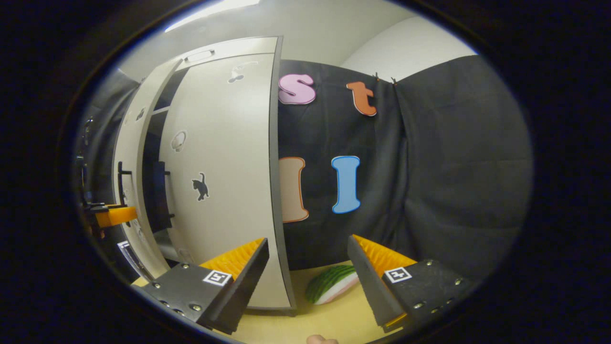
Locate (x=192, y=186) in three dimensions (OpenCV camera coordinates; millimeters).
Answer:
(-221, 23, 235)

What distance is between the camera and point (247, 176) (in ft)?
0.852

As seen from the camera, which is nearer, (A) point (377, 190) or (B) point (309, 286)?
(B) point (309, 286)

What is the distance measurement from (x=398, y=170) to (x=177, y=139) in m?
0.929

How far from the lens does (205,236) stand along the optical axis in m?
0.238

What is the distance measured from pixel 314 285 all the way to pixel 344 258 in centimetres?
30.5

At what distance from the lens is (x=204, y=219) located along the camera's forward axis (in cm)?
23.9

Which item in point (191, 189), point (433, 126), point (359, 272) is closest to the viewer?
point (359, 272)

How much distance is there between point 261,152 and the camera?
26.5cm

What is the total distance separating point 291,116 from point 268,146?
1.430 ft

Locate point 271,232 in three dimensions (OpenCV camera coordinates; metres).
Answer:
(-0.066, 0.122, 0.267)

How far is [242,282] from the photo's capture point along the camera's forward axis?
0.068 meters

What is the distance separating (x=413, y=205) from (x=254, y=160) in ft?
2.757

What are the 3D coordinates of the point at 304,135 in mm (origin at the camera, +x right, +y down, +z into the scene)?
(-8, -199, 650)

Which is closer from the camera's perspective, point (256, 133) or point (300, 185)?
point (256, 133)

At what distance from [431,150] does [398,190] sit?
1.044ft

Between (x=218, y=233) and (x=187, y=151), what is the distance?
19.3 cm

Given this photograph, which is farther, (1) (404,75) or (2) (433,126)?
(1) (404,75)

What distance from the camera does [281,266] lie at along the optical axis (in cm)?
27.3

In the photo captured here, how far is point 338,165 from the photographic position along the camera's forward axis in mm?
692

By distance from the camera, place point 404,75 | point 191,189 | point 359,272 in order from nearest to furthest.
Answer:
point 359,272 < point 191,189 < point 404,75

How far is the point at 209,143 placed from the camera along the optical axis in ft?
0.803

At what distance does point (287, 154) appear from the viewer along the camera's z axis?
0.639m
